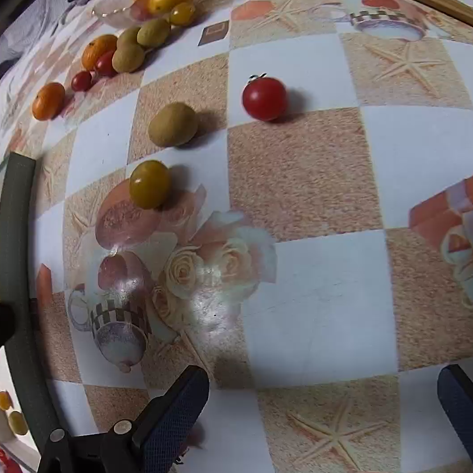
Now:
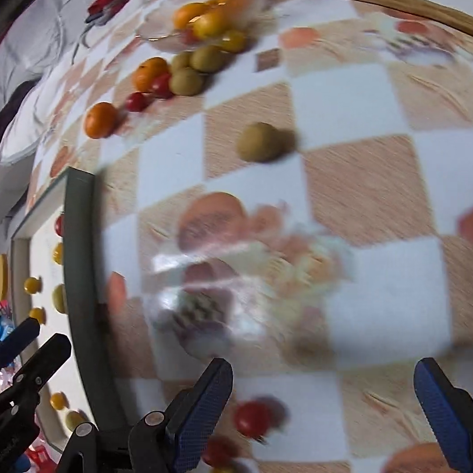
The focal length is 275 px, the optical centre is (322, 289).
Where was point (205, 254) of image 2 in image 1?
[119, 246]
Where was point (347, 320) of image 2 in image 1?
[266, 330]
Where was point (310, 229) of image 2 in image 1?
[228, 218]
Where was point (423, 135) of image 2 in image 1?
[375, 109]
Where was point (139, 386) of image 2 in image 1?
[66, 390]
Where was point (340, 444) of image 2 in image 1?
[267, 470]
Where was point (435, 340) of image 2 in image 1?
[376, 359]
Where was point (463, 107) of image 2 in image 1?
[429, 84]
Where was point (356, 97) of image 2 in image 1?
[301, 68]
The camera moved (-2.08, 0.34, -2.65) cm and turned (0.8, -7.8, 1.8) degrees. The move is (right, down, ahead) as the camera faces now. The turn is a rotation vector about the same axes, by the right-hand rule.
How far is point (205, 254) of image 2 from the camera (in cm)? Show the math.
Same point in image 1: (119, 246)
Lens distortion: too large to triangulate
Estimated depth ≈ 15.9 cm
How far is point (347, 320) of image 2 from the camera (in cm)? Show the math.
Same point in image 1: (266, 330)
Lens distortion: small
Without the rotation = (266, 330) rotated by (-0.8, 7.8, -1.8) degrees = (305, 334)
Disparity in x = 305 − 347 = -42 px
Pixels from centre = 305 − 322 = -17 px
Depth = (focal length × move right − pixels from centre × move ahead) / disparity = (275 × (-2.08) − (-17) × (-2.65)) / (-42) = (-572 − 45.05) / (-42) = -617.05 / (-42) = 14.7 cm
